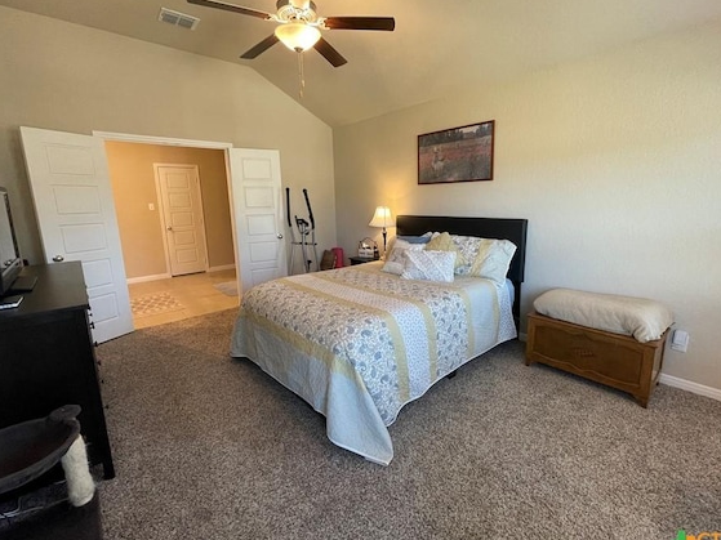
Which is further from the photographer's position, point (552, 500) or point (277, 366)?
point (277, 366)

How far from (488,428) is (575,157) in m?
2.20

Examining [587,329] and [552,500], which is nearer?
[552,500]

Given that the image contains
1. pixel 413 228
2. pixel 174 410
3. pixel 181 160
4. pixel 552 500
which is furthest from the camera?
pixel 181 160

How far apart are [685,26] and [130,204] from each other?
695 cm

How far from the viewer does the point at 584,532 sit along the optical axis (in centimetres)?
139

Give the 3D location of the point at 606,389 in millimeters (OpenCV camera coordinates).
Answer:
(1764, 854, 2373)

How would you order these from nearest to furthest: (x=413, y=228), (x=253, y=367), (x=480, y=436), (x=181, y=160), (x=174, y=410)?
(x=480, y=436), (x=174, y=410), (x=253, y=367), (x=413, y=228), (x=181, y=160)

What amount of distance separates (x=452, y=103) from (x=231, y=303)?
3.71 metres

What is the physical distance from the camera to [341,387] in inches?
73.7

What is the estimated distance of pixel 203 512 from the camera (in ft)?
5.25

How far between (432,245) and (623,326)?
163 cm

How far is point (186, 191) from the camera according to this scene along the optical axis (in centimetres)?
633

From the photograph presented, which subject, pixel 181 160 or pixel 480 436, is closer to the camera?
pixel 480 436

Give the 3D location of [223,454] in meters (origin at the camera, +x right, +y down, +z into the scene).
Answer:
(-0.75, 1.01, 1.95)

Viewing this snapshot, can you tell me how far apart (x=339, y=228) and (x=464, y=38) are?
322cm

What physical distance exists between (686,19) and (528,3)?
968 millimetres

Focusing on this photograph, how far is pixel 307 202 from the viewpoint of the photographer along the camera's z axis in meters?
5.05

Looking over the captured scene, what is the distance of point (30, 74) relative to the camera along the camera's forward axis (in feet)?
10.2

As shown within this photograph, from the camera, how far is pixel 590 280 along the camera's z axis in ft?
8.97

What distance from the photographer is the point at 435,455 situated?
1.86m

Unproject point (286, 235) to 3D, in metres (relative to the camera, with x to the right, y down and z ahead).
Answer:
(-1.05, -0.51, 4.98)

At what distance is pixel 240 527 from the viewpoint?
1518 mm
